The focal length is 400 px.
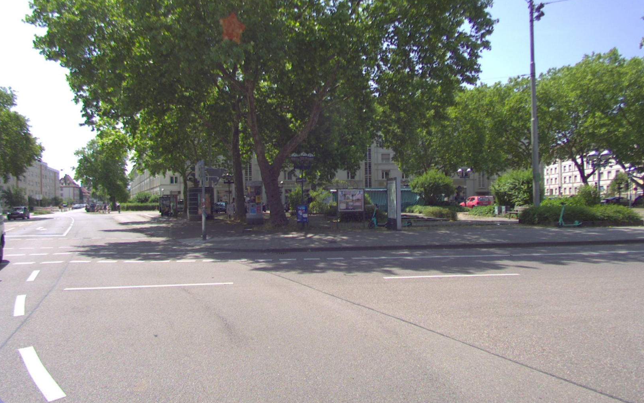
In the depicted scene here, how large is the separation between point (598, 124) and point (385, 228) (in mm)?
37952

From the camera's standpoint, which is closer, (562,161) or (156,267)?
(156,267)

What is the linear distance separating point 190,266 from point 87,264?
2981mm

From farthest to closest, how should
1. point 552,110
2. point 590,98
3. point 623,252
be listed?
point 552,110 → point 590,98 → point 623,252

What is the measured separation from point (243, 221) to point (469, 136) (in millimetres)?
32843

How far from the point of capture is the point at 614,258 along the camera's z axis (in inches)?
461

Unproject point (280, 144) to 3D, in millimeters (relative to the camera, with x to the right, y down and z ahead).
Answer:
(-3553, -4671, 33130)

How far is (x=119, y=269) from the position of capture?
965 cm

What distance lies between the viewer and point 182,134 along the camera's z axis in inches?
1375

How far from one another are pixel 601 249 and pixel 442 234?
230 inches

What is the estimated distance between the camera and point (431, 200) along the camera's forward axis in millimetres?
37891

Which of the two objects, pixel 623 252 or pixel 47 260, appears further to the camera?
pixel 623 252

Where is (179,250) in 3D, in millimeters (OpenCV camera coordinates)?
(-5352, 1802, 14601)

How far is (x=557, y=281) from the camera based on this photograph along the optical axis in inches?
319

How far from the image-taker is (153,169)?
4782 centimetres

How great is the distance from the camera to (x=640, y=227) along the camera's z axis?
67.1ft

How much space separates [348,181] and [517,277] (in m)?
64.0

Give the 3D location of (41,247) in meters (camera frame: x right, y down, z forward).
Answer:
(-11.28, 1.79, 15.23)

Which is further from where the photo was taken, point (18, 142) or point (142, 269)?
point (18, 142)

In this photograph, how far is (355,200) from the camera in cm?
2025

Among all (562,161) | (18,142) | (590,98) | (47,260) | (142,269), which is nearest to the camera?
(142,269)

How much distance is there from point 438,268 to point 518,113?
48.9 m

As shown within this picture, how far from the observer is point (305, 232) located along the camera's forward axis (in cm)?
2027
